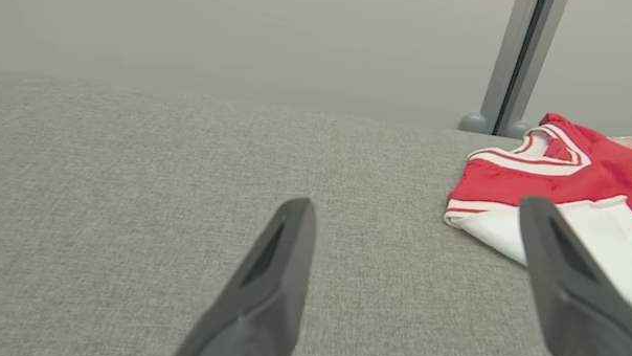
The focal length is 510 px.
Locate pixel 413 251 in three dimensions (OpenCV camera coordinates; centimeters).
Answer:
(5.0, 3.7, 25.8)

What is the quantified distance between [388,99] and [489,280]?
506mm

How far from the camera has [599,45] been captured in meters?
0.647

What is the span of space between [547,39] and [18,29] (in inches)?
26.57

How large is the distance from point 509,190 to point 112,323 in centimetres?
20.9

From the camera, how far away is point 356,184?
31.0 centimetres

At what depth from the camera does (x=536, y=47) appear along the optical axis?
0.663m

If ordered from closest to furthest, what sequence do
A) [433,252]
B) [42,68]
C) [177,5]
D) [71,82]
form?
[433,252] < [71,82] < [177,5] < [42,68]

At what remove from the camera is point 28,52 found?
0.729 metres

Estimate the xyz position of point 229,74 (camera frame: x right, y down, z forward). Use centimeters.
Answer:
(-10.9, -13.8, 72.5)

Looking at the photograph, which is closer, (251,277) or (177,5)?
(251,277)

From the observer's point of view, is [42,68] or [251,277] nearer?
[251,277]

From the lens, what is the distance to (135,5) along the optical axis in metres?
0.683

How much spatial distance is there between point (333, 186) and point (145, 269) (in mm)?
110

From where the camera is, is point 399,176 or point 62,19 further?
point 62,19

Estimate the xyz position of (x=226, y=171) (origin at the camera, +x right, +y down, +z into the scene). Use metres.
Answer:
(-0.048, -0.004, 0.310)

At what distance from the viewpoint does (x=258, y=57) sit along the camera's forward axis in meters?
0.707

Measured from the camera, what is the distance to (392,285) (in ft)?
0.780

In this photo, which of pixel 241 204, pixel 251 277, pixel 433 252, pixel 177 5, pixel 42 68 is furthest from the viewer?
pixel 42 68

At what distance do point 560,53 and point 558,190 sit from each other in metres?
0.458

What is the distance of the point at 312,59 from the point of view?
701 millimetres

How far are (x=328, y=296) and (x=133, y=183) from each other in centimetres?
12.5

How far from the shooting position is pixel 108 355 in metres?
0.202
